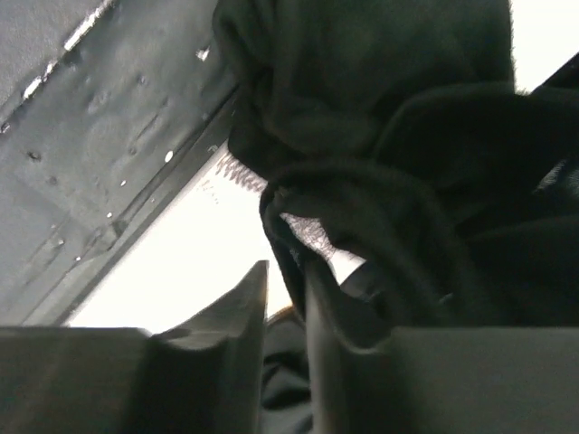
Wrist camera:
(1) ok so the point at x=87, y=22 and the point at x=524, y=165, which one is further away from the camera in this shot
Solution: the point at x=524, y=165
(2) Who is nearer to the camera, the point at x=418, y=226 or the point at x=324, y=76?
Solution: the point at x=324, y=76
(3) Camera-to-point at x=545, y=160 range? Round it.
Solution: roughly 7 in
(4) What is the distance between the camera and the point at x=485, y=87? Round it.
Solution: roughly 7 in
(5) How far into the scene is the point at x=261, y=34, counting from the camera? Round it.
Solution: roughly 6 in
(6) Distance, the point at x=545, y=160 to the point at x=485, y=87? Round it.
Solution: roughly 2 in
